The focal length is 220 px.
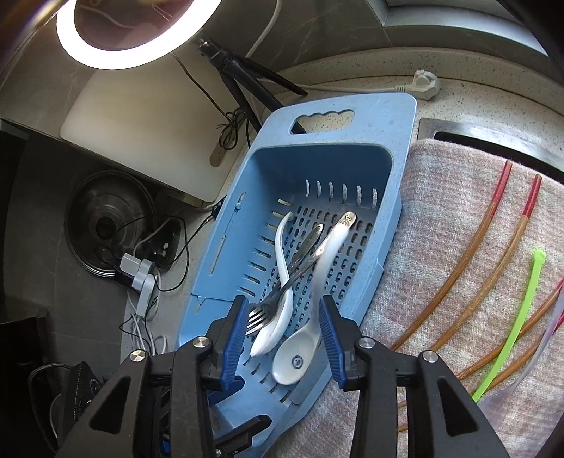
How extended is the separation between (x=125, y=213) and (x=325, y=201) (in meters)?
0.521

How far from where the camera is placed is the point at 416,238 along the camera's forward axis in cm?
14.9

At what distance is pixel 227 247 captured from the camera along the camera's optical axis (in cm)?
24.8

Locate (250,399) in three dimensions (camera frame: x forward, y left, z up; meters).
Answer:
(0.194, 0.036, -0.171)

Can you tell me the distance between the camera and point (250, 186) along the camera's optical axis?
0.246 meters

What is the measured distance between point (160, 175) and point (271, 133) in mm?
230

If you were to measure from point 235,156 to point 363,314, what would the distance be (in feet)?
1.220

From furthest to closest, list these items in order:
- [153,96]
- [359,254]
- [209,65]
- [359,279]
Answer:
[209,65] → [153,96] → [359,254] → [359,279]

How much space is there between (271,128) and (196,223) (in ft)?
0.935

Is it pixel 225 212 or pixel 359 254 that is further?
pixel 225 212

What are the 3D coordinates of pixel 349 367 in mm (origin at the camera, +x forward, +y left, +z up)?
(69, -24, -45)

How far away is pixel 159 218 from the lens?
1.716 ft

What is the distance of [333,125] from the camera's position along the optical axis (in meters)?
0.273

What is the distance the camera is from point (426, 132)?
185mm

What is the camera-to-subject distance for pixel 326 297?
0.115m

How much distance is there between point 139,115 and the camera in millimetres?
262

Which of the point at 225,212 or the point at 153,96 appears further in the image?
the point at 153,96
